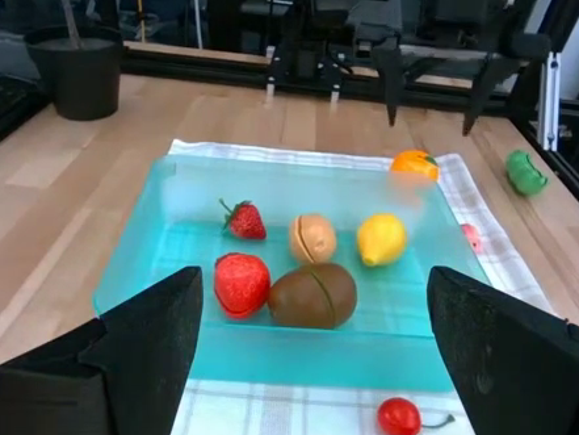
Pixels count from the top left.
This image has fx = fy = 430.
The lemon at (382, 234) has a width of 4 centimetres.
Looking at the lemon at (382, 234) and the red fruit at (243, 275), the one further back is the lemon.
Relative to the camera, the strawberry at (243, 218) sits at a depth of 39 centimetres.
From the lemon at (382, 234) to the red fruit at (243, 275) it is 13 centimetres.
